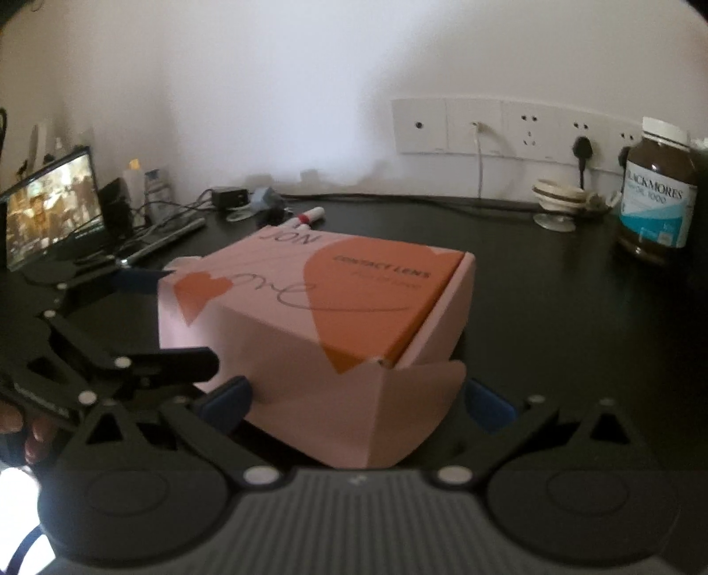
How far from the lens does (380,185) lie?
1.696 ft

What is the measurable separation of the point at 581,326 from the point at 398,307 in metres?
0.167

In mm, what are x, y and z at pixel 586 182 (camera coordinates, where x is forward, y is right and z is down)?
(384, 350, -181)

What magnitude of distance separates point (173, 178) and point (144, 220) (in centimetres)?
12.9

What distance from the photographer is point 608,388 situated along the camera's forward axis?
15.2cm

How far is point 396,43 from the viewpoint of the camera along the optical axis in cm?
37.7

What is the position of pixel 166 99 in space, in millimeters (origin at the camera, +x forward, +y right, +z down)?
(536, -423, -452)

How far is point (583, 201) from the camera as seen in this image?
1.165 feet

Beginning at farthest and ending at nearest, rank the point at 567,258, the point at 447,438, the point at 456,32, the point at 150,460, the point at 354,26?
the point at 354,26 → the point at 456,32 → the point at 567,258 → the point at 447,438 → the point at 150,460

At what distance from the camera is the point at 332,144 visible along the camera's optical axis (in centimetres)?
50.4

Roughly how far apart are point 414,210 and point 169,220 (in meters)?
0.466

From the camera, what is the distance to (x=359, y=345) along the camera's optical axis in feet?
0.377

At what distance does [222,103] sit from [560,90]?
0.593 meters

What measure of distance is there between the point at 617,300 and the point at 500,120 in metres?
0.313

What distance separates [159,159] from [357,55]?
0.530 metres

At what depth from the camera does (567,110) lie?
0.341m

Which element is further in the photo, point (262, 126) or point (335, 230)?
point (262, 126)

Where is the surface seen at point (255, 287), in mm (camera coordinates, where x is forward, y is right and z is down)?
(152, -48, -7)

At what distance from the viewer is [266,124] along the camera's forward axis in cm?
51.8

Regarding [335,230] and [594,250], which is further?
[335,230]

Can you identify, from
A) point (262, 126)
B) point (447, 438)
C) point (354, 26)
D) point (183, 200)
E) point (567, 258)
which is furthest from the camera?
point (183, 200)

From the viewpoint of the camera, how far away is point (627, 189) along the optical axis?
26.2 cm

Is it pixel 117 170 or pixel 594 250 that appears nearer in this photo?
pixel 594 250
